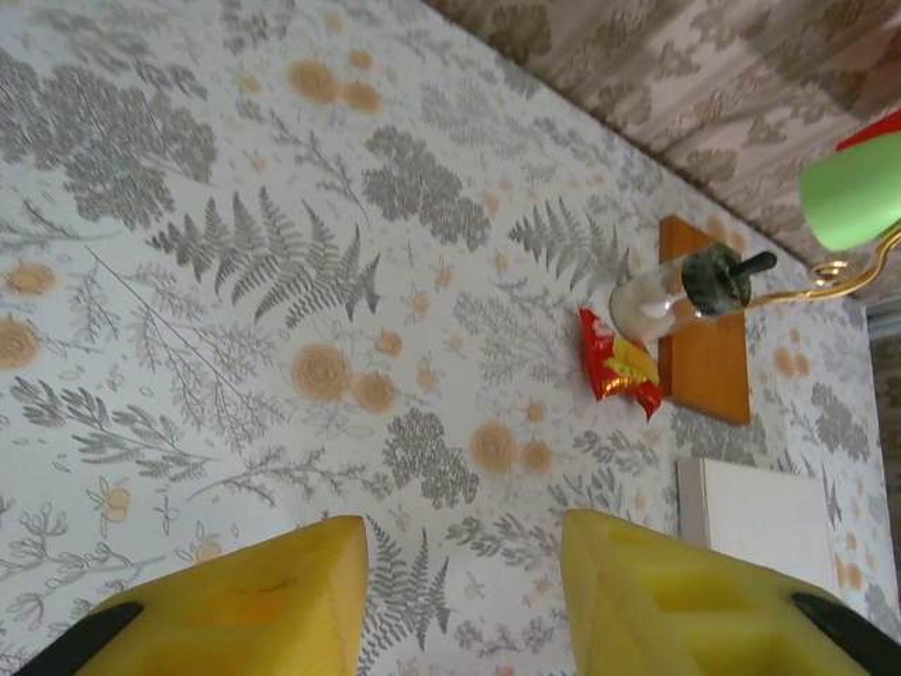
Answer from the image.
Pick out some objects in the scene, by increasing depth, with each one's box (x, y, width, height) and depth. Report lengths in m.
- green cup: [800, 132, 101, 119], 0.432 m
- glass jar: [610, 242, 166, 102], 0.451 m
- red snack packet: [580, 308, 82, 112], 0.476 m
- white box: [677, 459, 163, 138], 0.536 m
- brown wooden board: [659, 215, 91, 210], 0.562 m
- patterned curtain: [427, 0, 474, 262], 0.568 m

